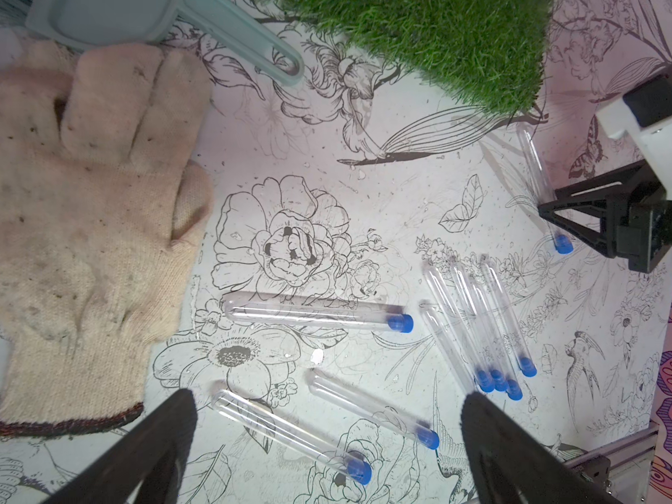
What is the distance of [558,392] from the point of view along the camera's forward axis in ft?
1.331

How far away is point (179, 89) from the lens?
6.46 inches

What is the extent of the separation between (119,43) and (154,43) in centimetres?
1.7

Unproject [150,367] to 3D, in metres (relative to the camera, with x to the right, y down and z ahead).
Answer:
(-0.120, 0.070, 0.183)

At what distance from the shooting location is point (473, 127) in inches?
11.03

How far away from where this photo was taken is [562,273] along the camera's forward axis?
1.230 feet

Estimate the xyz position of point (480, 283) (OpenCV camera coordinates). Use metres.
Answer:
(0.155, 0.031, 0.307)

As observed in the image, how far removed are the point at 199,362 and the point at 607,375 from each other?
1.979ft

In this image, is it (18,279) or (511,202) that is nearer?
(18,279)

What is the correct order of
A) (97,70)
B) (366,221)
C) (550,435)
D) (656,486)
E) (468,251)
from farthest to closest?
(656,486) → (550,435) → (468,251) → (366,221) → (97,70)

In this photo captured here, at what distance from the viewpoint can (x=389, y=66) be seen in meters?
0.232

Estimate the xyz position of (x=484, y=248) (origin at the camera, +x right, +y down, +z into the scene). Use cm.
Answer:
(16.0, -0.3, 30.7)

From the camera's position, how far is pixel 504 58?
243 millimetres

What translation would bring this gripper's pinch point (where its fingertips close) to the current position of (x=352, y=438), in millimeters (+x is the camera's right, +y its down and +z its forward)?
(16, 110, 163)

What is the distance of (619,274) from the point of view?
0.442 m

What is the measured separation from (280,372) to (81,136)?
0.186 meters

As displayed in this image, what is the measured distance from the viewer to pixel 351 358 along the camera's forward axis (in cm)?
24.9

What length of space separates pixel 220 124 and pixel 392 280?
0.588 feet

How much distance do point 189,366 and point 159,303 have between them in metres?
0.050

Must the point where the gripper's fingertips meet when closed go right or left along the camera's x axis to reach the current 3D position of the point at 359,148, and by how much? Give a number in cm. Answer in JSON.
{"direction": "right", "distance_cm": 2.1}

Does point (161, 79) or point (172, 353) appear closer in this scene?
point (161, 79)

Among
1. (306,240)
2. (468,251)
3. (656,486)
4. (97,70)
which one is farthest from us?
(656,486)

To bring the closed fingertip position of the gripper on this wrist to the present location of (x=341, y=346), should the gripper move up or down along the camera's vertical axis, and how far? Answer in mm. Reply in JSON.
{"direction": "down", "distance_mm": 26}

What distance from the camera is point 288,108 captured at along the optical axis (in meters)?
0.202

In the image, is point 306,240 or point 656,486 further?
point 656,486

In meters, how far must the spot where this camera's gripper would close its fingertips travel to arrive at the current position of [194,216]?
0.135

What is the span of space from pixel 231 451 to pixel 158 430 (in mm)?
175
